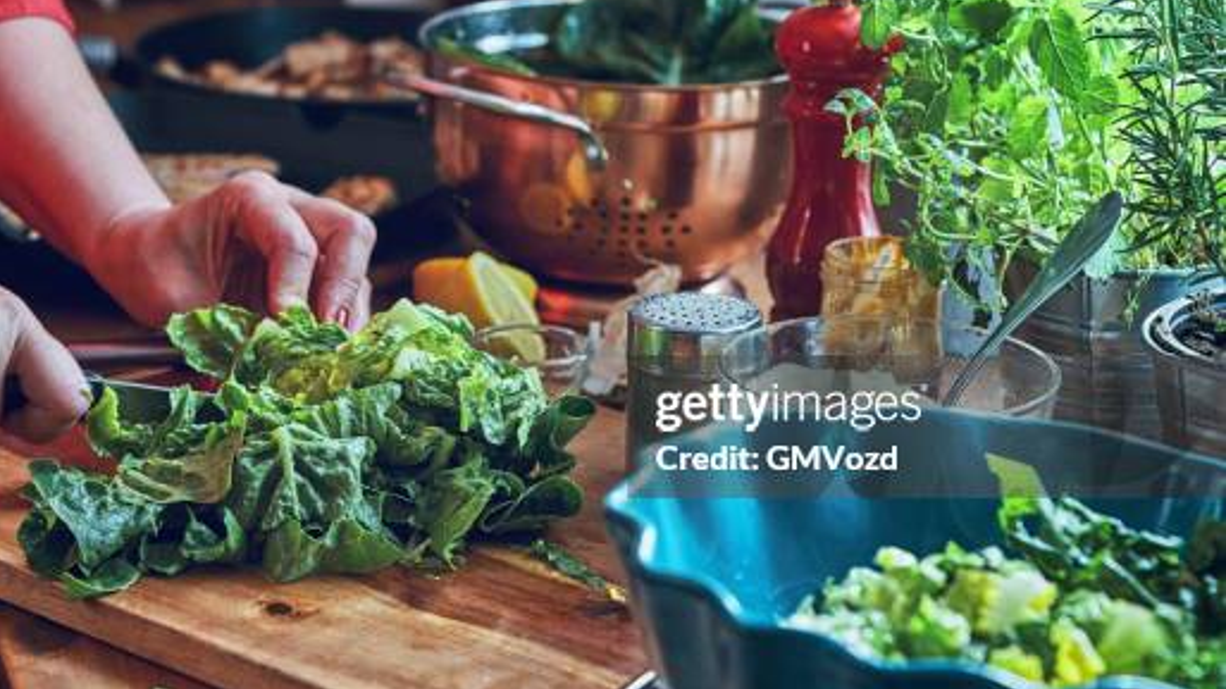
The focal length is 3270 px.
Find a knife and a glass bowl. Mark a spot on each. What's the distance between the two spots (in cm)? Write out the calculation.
Knife: at (125, 389), depth ≈ 171.2 cm
Glass bowl: at (893, 363), depth ≈ 159.1 cm
Difference across the image ≈ 38.8 cm
Depth difference = 171.2 - 159.1 = 12.1 cm
Total distance = √(difference across the image² + depth difference²) = √(38.8² + 12.1²) = 40.6 cm
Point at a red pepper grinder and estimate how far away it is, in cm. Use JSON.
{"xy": [821, 141], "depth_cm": 183.5}
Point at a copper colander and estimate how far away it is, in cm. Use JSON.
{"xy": [599, 158], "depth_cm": 194.8}
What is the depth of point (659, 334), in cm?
168.5
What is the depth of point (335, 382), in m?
1.697
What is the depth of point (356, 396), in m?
1.662
